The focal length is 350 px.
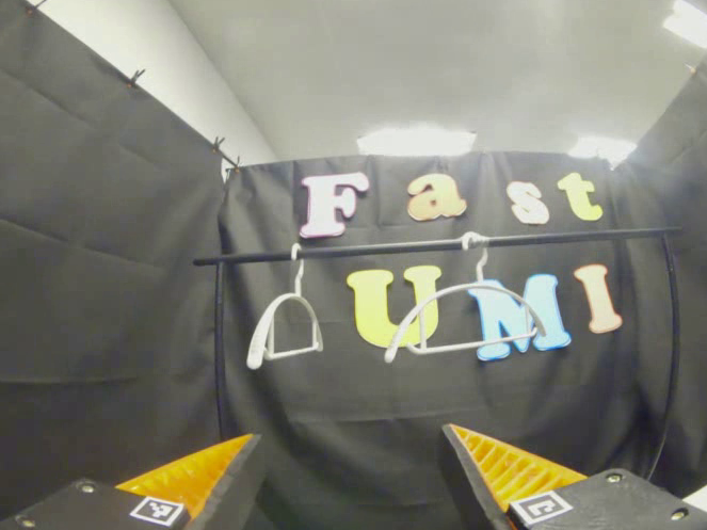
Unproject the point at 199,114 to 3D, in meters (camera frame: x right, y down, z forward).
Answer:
(-0.868, -0.974, 1.627)

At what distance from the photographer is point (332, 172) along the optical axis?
4.711 ft

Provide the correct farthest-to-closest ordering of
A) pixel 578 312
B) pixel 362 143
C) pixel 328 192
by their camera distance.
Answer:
pixel 362 143, pixel 328 192, pixel 578 312

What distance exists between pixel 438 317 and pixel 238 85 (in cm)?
228.7

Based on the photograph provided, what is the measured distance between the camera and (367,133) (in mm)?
2955

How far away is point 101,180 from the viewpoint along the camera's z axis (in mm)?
759

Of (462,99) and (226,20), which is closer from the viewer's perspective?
(226,20)

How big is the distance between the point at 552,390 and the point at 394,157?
4.152ft

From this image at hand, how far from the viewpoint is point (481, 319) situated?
1.124m

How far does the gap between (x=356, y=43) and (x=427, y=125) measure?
1228 mm

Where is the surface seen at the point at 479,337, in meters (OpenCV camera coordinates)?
(0.434, 0.283, 1.093)

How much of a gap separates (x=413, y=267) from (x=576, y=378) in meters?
0.791

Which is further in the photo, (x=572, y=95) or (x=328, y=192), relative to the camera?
(x=572, y=95)

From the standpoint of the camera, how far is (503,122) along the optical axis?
2.662 metres

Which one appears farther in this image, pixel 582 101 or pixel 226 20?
pixel 582 101

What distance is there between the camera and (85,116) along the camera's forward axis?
66.6 cm

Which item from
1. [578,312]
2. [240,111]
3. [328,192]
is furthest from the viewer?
[240,111]

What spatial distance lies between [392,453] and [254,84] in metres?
2.659

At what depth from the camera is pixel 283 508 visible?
2.817 feet

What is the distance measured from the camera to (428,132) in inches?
115.17

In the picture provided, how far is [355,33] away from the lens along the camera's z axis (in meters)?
1.685

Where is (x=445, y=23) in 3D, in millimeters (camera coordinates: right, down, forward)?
(593, -1699, 1563)

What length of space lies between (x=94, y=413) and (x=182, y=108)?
1.616 m
